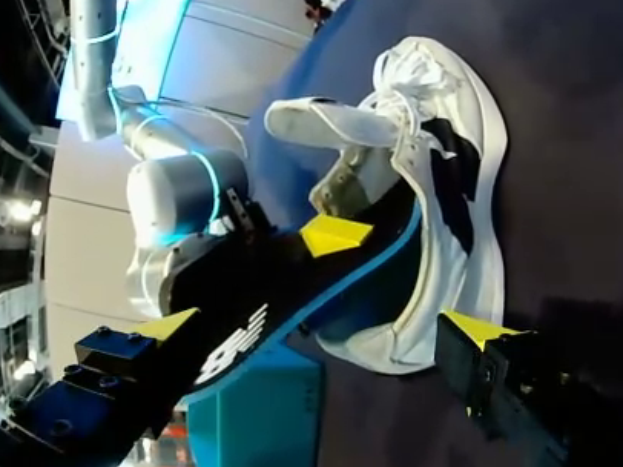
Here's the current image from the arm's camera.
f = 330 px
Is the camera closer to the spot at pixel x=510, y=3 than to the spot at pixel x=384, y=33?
yes
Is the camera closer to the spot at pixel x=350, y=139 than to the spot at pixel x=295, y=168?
yes
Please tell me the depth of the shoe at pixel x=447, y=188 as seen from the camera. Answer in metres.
0.189 metres
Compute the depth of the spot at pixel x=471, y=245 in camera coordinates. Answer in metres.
0.197 metres
